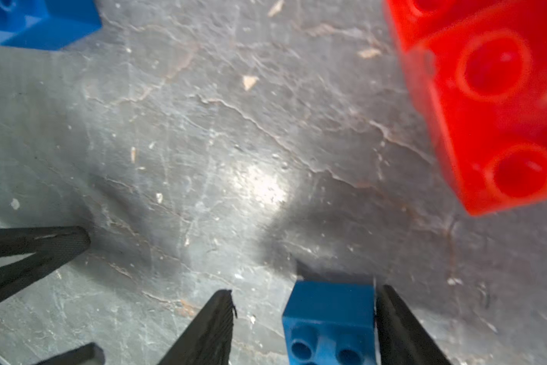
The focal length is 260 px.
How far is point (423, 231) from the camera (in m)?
0.09
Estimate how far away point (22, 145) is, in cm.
13.7
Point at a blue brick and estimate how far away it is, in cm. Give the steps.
Location: (329, 311)
Edge pixels: (286, 344), (374, 340)
Apparent span = √((374 − 286)² + (344 − 340)²) = 88 px
Actual span ≈ 3.0 cm
Distance from the camera = focal length × actual span / apparent span = 260 × 3.0 / 88 = 8.9 cm
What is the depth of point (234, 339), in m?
0.13
